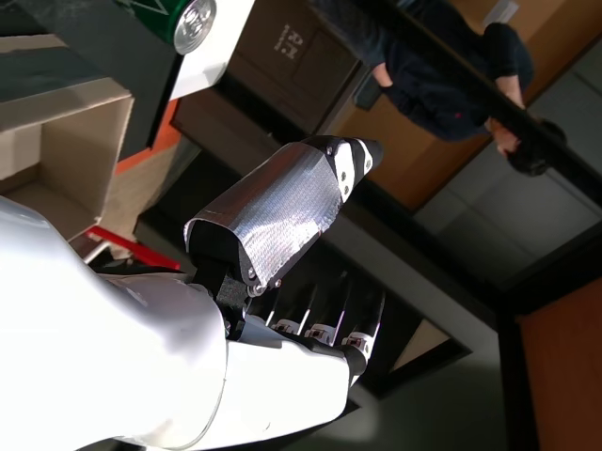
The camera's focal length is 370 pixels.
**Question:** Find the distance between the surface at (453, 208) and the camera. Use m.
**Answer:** 2.10 m.

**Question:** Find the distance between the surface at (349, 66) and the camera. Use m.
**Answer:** 1.66 m.

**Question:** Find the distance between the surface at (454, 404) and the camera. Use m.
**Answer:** 2.37 m.

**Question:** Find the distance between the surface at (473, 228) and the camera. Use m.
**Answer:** 2.11 m.

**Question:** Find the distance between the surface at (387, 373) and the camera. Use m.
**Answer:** 2.73 m.

